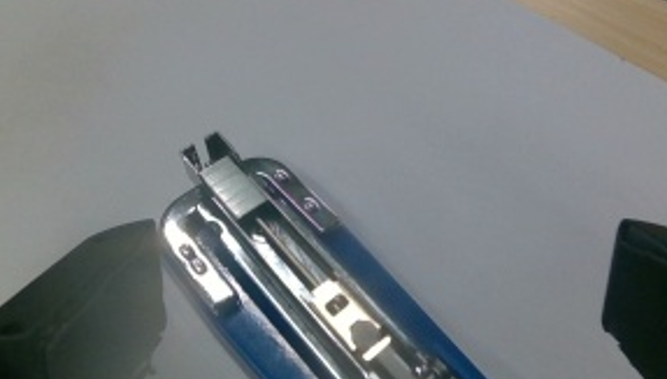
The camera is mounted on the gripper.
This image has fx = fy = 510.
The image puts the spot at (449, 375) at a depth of 12.6 cm.
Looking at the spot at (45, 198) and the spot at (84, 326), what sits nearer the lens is the spot at (84, 326).
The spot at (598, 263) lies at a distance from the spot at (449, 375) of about 8.7 cm.
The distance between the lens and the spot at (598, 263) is 17.9 cm.
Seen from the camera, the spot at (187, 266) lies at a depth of 16.9 cm.
